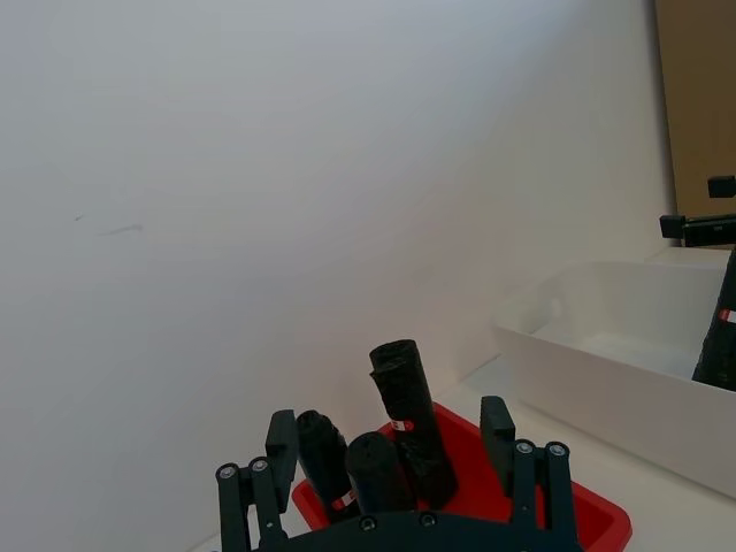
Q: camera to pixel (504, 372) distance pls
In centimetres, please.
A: 62.2
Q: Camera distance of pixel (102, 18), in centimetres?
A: 41.4
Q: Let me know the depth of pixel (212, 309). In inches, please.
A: 19.0
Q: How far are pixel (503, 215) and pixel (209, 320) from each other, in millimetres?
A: 414
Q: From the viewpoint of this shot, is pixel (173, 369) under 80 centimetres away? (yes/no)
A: Yes.
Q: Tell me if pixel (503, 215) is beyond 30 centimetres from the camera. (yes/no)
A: Yes.
